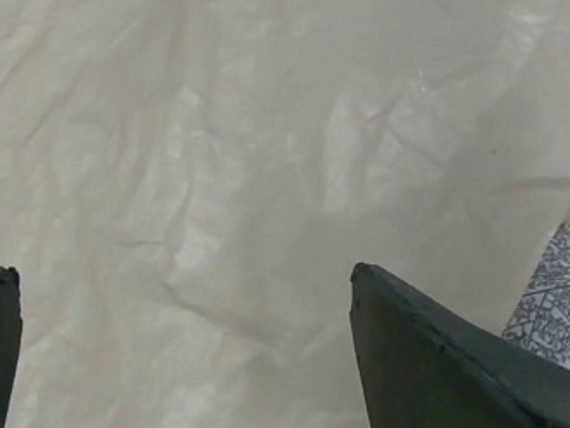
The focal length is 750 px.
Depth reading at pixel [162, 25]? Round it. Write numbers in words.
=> sixteen inches
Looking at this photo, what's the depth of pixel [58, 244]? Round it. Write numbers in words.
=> fifteen inches
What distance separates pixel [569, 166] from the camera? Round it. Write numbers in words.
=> fourteen inches
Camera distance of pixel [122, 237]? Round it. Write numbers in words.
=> fifteen inches
